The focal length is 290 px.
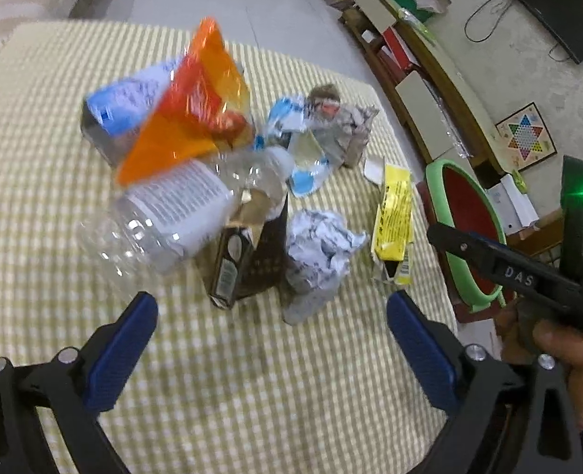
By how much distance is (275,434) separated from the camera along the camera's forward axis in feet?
0.562

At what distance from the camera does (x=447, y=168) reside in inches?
16.52

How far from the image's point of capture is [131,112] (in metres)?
0.161

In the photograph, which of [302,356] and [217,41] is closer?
[217,41]

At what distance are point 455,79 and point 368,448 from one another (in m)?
1.508

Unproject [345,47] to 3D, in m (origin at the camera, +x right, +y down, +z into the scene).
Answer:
(0.344, -1.129, 1.450)

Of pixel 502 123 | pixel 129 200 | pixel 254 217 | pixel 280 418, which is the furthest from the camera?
pixel 502 123

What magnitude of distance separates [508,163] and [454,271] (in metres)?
1.152

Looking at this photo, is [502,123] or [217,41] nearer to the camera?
[217,41]

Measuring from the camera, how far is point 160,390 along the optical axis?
0.486 feet

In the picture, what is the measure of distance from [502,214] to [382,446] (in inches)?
46.77

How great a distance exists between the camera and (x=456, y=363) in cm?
7.0

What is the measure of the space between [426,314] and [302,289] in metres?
0.183

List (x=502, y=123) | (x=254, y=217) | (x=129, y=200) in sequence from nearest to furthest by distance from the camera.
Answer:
1. (x=129, y=200)
2. (x=254, y=217)
3. (x=502, y=123)

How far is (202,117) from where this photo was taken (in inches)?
5.80

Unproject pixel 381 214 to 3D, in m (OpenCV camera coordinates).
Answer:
(0.081, -0.020, 0.250)

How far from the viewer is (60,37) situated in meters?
0.174

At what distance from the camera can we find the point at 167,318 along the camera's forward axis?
16.7 centimetres

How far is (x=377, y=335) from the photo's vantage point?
0.808 ft

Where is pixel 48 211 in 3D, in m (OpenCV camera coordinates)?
(-0.163, -0.013, 0.143)

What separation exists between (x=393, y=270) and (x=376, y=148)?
0.179 m

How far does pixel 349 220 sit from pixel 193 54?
203mm

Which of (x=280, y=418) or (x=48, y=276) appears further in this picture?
(x=280, y=418)
